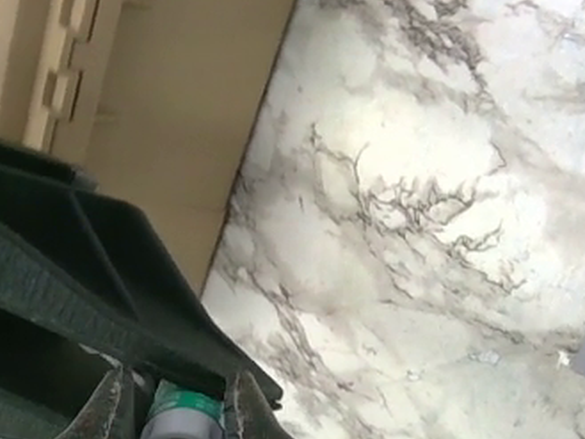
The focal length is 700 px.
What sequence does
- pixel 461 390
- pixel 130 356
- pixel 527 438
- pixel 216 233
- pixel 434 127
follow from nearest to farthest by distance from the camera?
pixel 130 356 < pixel 527 438 < pixel 461 390 < pixel 434 127 < pixel 216 233

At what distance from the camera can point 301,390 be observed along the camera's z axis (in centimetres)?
50.3

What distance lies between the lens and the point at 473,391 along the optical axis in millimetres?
398

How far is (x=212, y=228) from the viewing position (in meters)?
0.57

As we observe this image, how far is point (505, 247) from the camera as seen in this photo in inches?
15.51

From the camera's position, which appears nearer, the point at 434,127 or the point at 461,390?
the point at 461,390

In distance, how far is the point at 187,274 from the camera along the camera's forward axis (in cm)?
57.9

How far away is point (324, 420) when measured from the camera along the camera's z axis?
1.587 ft

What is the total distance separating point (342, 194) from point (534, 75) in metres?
0.15

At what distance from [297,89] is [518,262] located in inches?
8.69

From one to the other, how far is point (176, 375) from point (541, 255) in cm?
27.6

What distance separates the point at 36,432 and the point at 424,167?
32.9 cm

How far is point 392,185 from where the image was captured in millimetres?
457

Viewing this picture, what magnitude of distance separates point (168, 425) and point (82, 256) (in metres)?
0.06

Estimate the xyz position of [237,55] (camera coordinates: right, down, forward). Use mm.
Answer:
(-41, -117, 518)

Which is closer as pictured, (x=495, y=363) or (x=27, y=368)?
(x=27, y=368)

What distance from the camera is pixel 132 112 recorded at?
1.565ft

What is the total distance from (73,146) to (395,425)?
27.0 centimetres

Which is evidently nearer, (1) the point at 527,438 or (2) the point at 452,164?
(1) the point at 527,438

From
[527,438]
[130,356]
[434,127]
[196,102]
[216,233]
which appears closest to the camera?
[130,356]

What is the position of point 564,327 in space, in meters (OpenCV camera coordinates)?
(0.137, 0.056, 0.365)

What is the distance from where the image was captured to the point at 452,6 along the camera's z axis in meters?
0.43

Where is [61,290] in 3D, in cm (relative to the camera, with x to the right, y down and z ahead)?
(-5.1, 1.5, 14.8)
